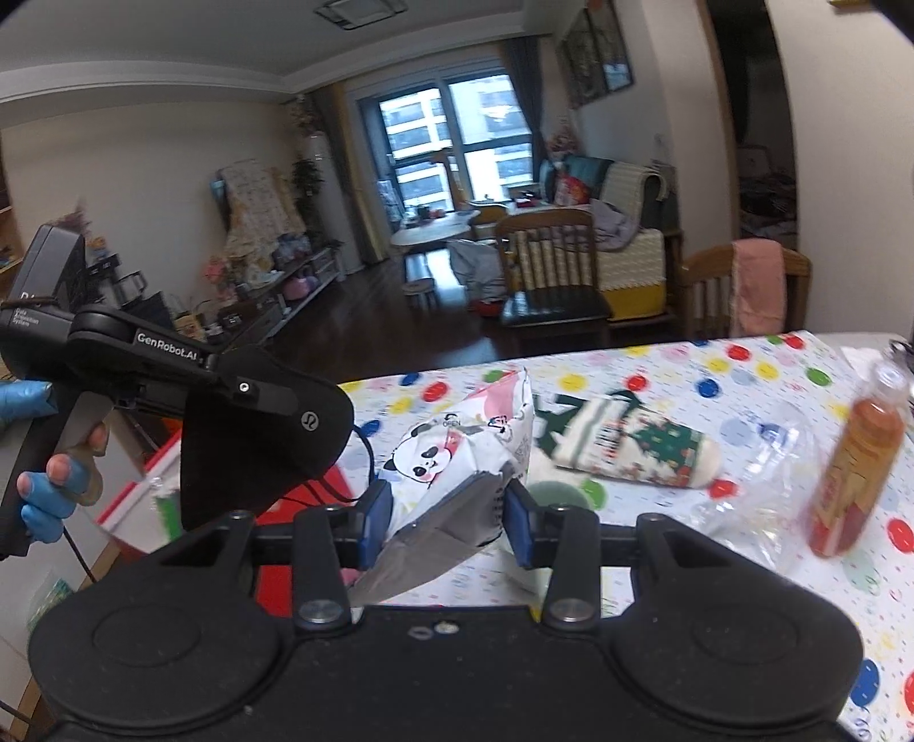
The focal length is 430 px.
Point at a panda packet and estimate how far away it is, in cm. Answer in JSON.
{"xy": [449, 472], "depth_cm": 13.6}
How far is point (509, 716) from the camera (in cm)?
4.0
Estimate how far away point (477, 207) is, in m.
4.149
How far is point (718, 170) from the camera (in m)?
1.534
